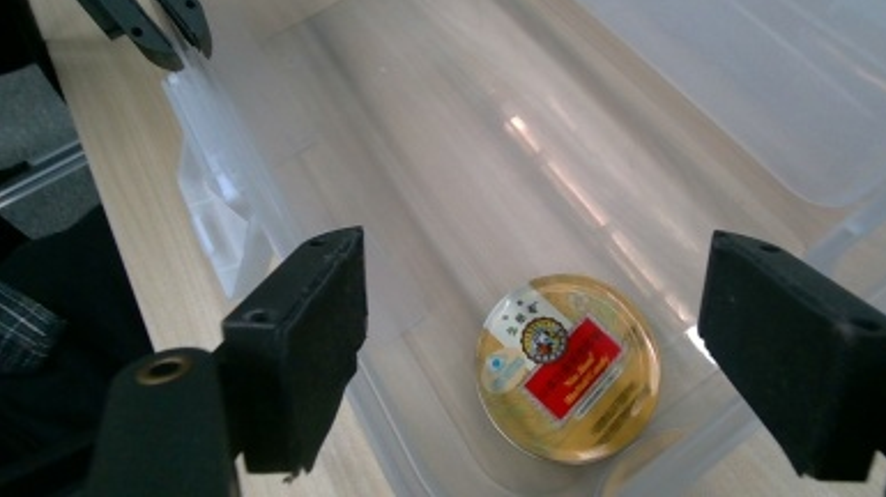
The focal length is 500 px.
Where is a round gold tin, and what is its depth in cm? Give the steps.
Position in the image: (567, 364)
Endpoints: (568, 274), (568, 461)
Size in the image = 461 − 274 = 187 px
Physical size ≈ 6.9 cm
Distance = focal length × physical size ÷ size in the image = 500 × 6.9 ÷ 187 = 18.4 cm
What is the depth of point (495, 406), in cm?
18.4
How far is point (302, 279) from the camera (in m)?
0.076
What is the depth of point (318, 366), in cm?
7.5
